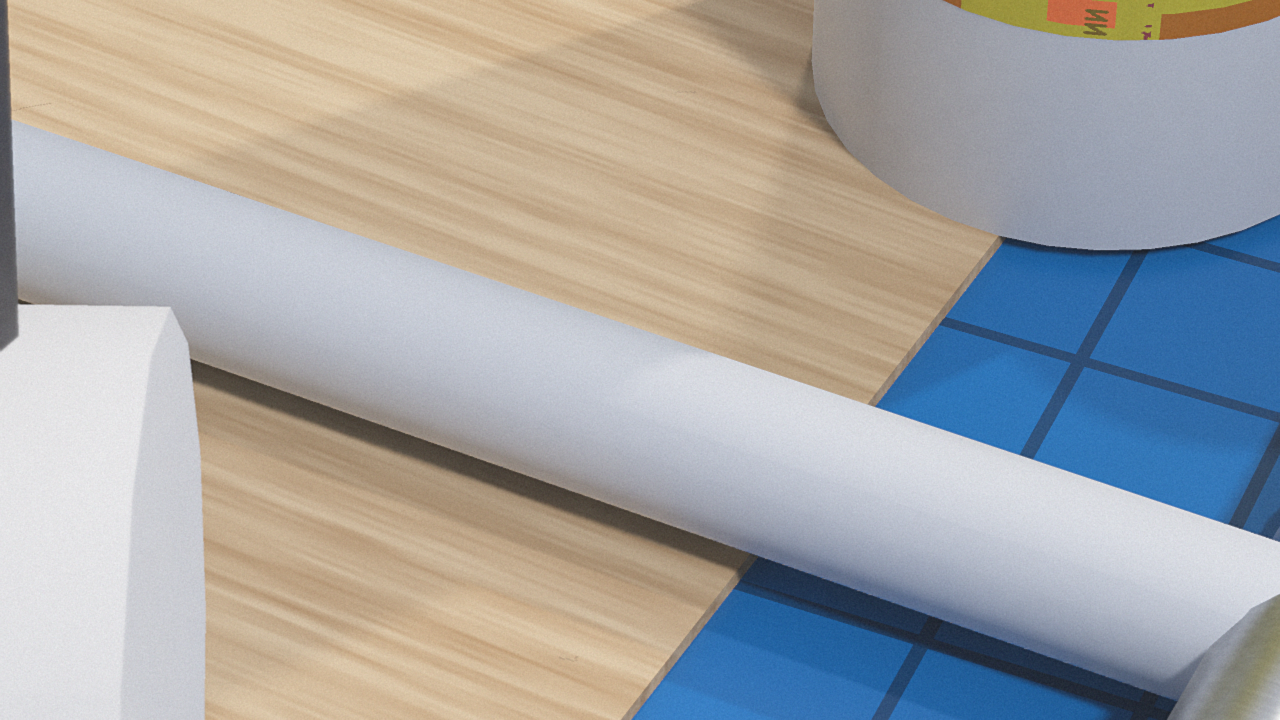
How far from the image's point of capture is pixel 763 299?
73.4cm

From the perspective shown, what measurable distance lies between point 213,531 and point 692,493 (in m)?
0.070

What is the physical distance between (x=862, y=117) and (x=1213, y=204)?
0.055 m

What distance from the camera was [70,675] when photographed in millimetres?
388

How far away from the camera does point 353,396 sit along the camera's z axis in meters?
0.699

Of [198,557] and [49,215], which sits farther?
[49,215]

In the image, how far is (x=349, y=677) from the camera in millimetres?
673

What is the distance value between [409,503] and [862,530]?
0.070m

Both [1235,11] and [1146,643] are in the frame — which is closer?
[1146,643]

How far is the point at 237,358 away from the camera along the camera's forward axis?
0.706m

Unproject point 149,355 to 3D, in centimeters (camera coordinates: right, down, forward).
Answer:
(-4.1, 0.0, 40.7)

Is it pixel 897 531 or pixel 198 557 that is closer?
pixel 198 557

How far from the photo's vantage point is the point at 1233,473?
2.329ft

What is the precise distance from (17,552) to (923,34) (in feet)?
1.168

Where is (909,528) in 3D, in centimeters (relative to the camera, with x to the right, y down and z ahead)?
(3.7, 2.3, 66.7)

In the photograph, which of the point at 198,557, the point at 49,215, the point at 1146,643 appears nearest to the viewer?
the point at 198,557

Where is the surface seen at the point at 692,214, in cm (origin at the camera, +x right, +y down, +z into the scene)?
(0.8, -2.2, 74.8)

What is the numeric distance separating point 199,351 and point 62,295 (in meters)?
0.023

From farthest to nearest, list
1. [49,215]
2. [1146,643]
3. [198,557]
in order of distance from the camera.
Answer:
[49,215] → [1146,643] → [198,557]

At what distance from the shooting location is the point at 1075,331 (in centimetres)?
73.3

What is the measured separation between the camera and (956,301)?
2.420ft

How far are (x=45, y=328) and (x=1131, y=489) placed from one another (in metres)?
0.317

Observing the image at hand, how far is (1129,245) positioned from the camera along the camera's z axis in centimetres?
74.3
